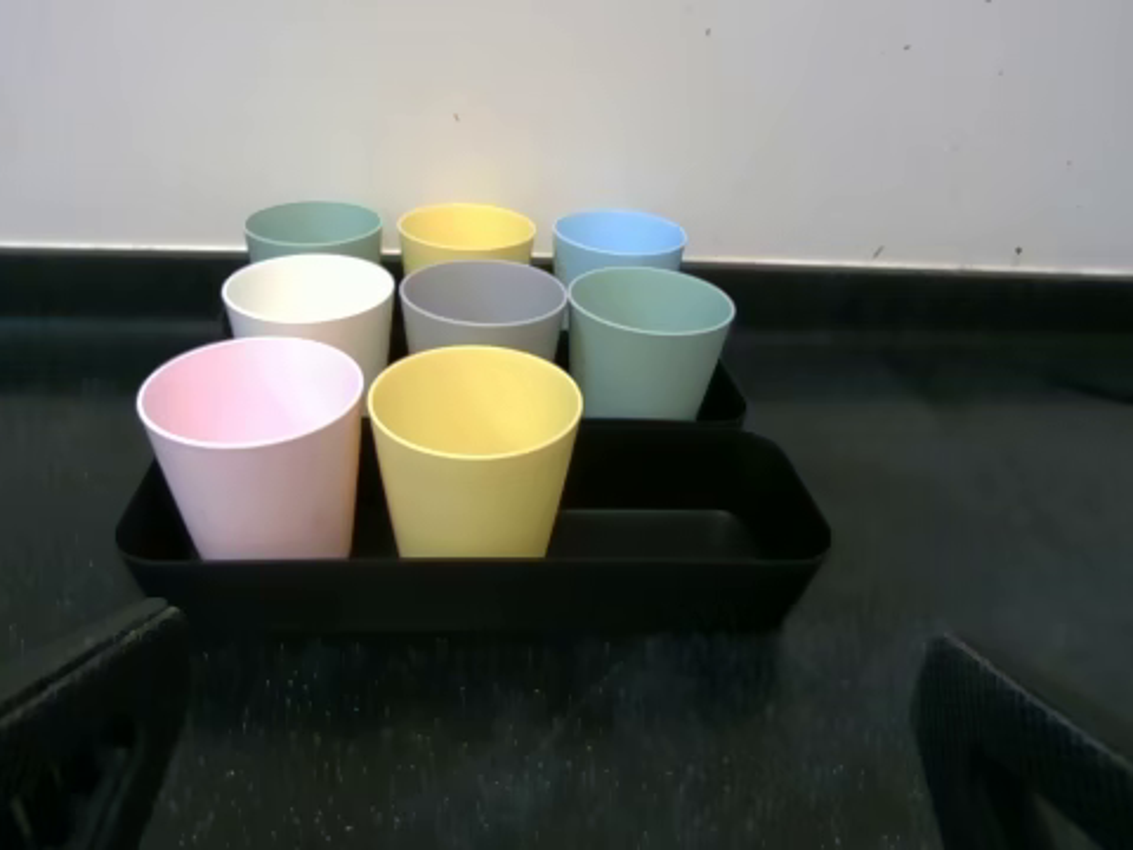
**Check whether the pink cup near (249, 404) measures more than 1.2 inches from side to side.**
yes

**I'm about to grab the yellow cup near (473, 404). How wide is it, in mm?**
64

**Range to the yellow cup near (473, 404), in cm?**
30.1

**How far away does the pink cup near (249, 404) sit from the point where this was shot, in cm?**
29.8

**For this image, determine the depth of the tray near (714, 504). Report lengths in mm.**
354

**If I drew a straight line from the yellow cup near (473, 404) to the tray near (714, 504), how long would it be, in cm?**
12.9

